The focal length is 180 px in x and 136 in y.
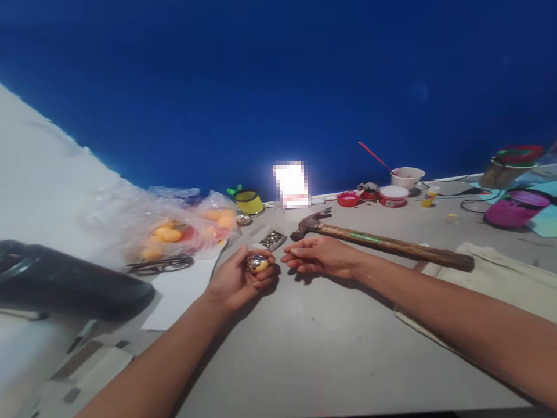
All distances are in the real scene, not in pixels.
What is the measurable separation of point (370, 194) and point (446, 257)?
0.246 m

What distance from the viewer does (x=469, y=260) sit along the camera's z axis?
0.883 ft

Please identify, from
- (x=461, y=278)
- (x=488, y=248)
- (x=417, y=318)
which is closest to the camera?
(x=417, y=318)

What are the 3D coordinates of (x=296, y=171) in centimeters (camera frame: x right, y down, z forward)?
(4.8, -13.2, 47.9)

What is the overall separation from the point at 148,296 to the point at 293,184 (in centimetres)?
43.2

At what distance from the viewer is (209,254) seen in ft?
1.406

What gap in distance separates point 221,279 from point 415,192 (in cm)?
55.1

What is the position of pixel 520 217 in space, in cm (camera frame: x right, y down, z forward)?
(43.7, 2.1, 28.9)

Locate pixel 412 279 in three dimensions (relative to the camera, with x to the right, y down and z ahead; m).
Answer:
(0.174, 0.122, 0.223)

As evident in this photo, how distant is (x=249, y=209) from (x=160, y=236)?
0.785ft

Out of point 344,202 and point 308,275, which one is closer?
point 308,275

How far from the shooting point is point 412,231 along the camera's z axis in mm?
369

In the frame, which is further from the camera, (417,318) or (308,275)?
(308,275)

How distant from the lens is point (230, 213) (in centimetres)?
48.8

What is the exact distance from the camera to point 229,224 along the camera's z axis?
1.559 ft

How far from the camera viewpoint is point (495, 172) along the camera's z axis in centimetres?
38.6

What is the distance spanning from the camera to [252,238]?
0.407 m

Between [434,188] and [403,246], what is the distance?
0.201 metres

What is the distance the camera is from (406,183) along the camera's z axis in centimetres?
43.3

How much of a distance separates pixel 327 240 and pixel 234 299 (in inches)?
7.29

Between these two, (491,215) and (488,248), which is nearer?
(488,248)

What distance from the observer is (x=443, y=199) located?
42.8 centimetres

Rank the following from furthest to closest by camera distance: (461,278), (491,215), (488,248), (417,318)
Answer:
1. (491,215)
2. (488,248)
3. (461,278)
4. (417,318)
